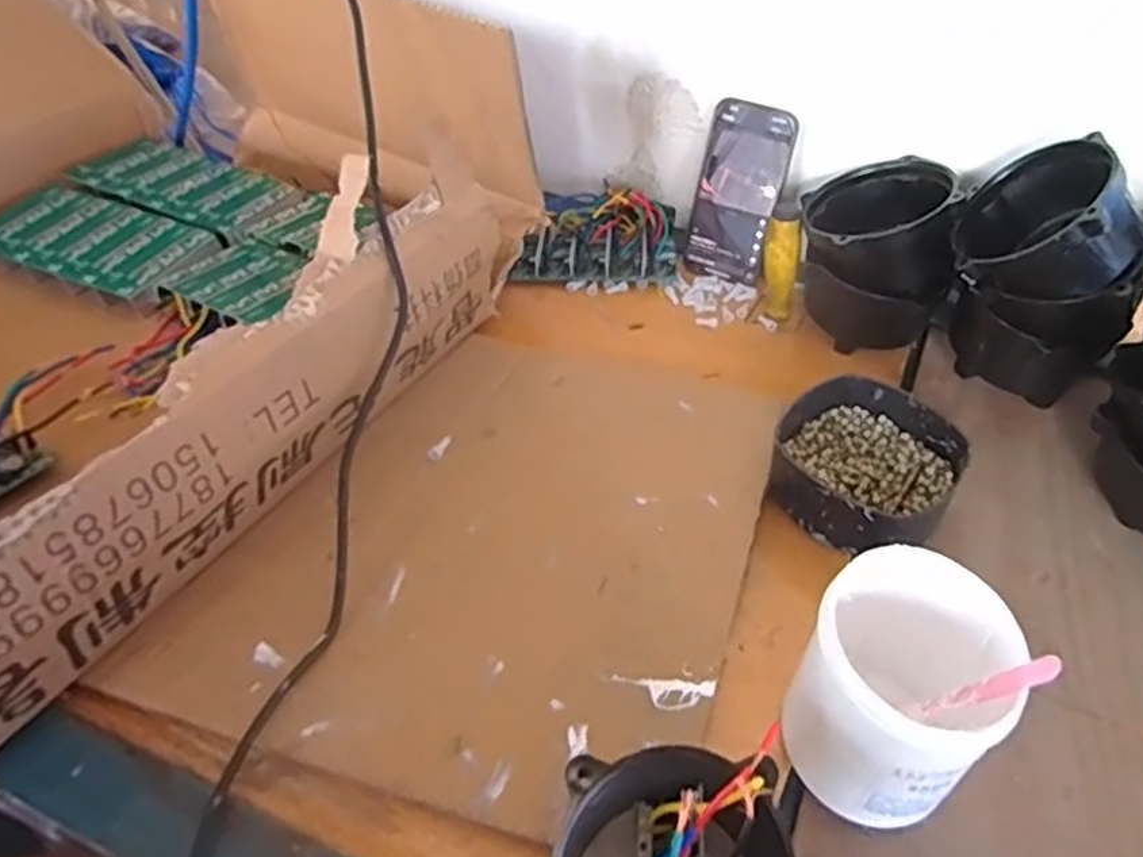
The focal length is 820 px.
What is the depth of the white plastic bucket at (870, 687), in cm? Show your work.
Edge pixels: (992, 588), (802, 784)
Actual span parallel to the image plane ≈ 13.5 cm
Span in the image = √((992 - 802)² + (784 - 588)²) = 273 px
Depth = focal length × actual span / span in the image = 820 × 13.5 / 273 = 40.5 cm
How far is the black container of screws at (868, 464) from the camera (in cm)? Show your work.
Edge pixels: (778, 424), (946, 509)
Actual span parallel to the image plane ≈ 13.1 cm
Span in the image = √((946 - 778)² + (509 - 424)²) = 188 px
Depth = focal length × actual span / span in the image = 820 × 13.1 / 188 = 57.1 cm
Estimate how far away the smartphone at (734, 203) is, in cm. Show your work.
Edge pixels: (761, 104), (717, 278)
Actual span parallel to the image plane ≈ 16.6 cm
Span in the image = √((761 - 717)² + (278 - 104)²) = 179 px
Depth = focal length × actual span / span in the image = 820 × 16.6 / 179 = 76.0 cm
